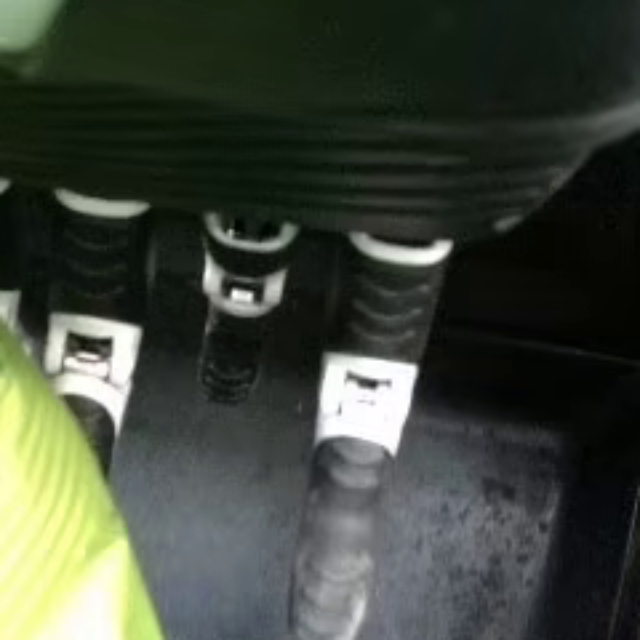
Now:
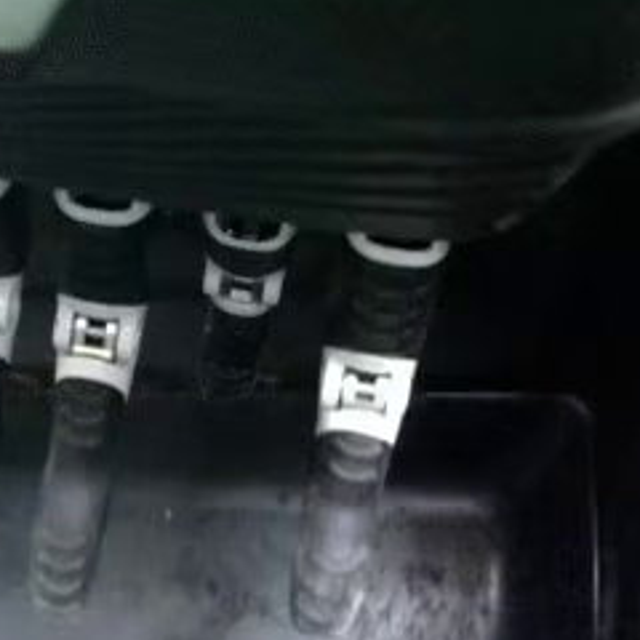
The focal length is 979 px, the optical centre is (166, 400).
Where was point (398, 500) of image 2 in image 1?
[490, 422]
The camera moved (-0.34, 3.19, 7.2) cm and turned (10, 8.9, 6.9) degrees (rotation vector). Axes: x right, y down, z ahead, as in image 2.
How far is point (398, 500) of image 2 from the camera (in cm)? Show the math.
Match in image 1: (490, 422)
Lens distortion: too large to triangulate
Estimated depth ≈ 33.7 cm
